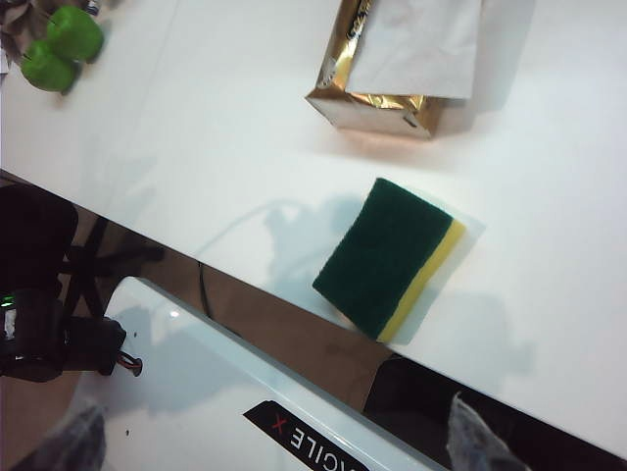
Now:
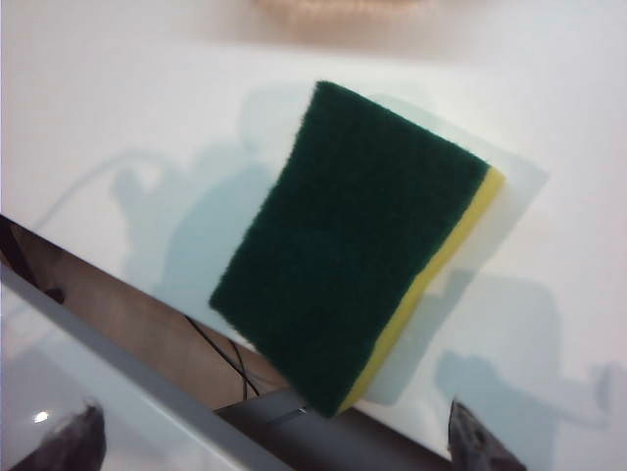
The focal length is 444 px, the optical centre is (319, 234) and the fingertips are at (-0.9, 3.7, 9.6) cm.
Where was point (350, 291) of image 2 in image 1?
[388, 276]
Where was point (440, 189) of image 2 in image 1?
[431, 228]
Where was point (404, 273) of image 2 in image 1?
[414, 266]
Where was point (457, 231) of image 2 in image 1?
[439, 247]
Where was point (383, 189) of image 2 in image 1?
[405, 228]
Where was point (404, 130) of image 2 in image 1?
[416, 201]
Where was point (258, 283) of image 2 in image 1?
[340, 273]
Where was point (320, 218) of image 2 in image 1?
[374, 241]
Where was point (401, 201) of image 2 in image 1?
[413, 233]
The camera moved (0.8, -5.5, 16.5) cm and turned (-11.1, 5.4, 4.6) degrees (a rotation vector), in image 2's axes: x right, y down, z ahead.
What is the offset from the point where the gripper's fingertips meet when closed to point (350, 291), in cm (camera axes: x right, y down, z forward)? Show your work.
Match in image 1: (388, 276)
Lens distortion: small
Without the rotation = (388, 276) rotated by (11.1, -5.4, -4.6) degrees = (345, 186)
Parallax in y = 186 - 291 = -105 px
Pixels from centre = 186 - 234 = -48 px
Depth = (focal length * move down - pixels from centre * move ahead) / parallax = (444 * (-5.5) - (-48) * 16.5) / (-105) = (-2442 - (-792)) / (-105) = -1650 / (-105) = 15.7 cm
Right of the camera = (x - centre x) * depth / focal length = (350 - 319) * 15.7 / 444 = 1.1 cm
Down from the camera = (y - centre y) * depth / focal length = (291 - 234) * 15.7 / 444 = 2.0 cm
From the fingertips = (right, down, depth) - fingertips = (1.1, 2.0, 15.7) - (-0.9, 3.7, 9.6) = (2.0, -1.7, 6.1) cm
Between the fingers? no
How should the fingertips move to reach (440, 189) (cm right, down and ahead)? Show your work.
Match in image 1: (431, 228)
Lens distortion: small
Without the rotation = (431, 228) rotated by (11.1, -5.4, -4.6) degrees = (385, 134)
Parallax in x = 385 - 440 = -55 px
Pixels from centre = 385 - 319 = 66 px
Depth = (focal length * move right - pixels from centre * move ahead) / parallax = (444 * 0.8 - 66 * 16.5) / (-55) = (355.2 - 1089) / (-55) = -733.8 / (-55) = 13.3 cm
Right of the camera = (x - centre x) * depth / focal length = (440 - 319) * 13.3 / 444 = 3.6 cm
Down from the camera = (y - centre y) * depth / focal length = (189 - 234) * 13.3 / 444 = -1.3 cm
From the fingertips = (right, down, depth) - fingertips = (3.6, -1.3, 13.3) - (-0.9, 3.7, 9.6) = (4.5, -5.0, 3.7) cm
Between the fingers? no
